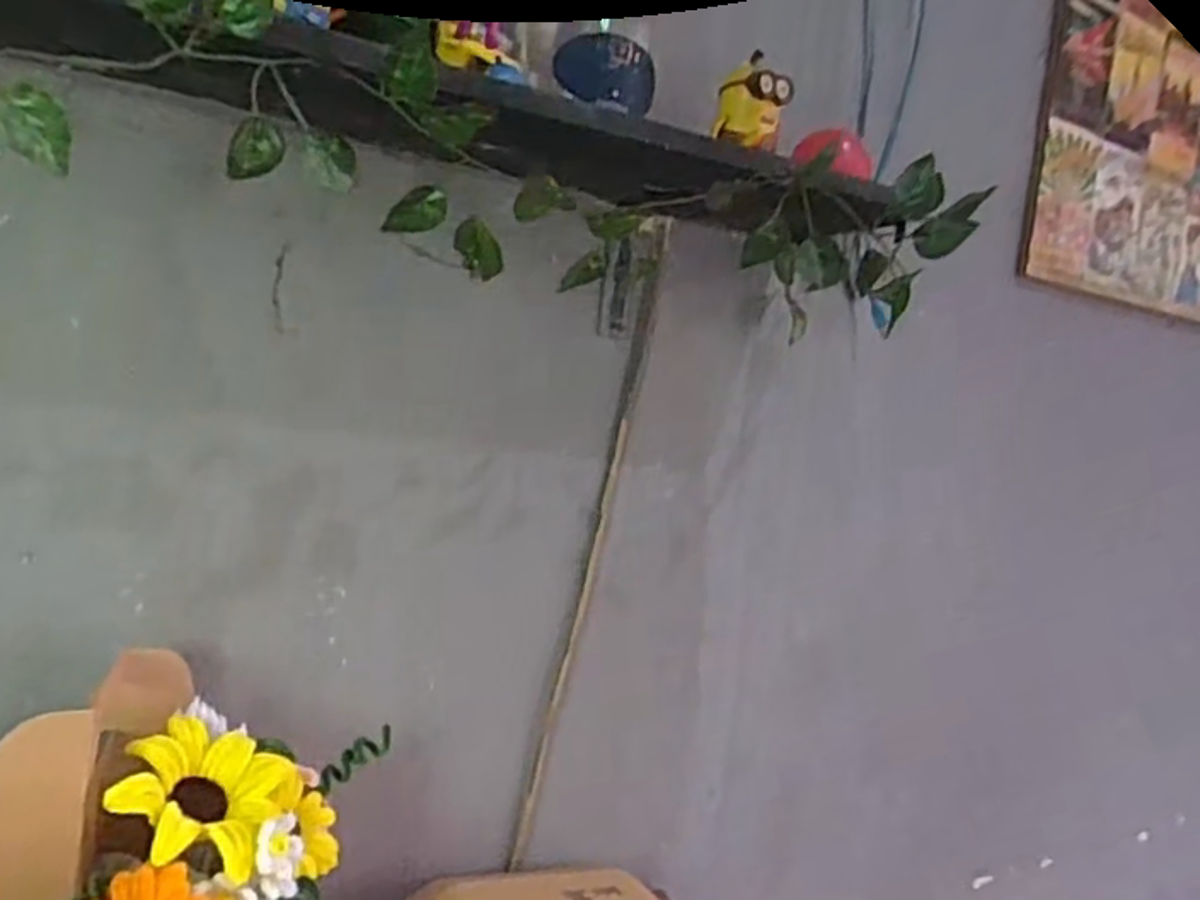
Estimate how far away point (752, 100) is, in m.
0.63
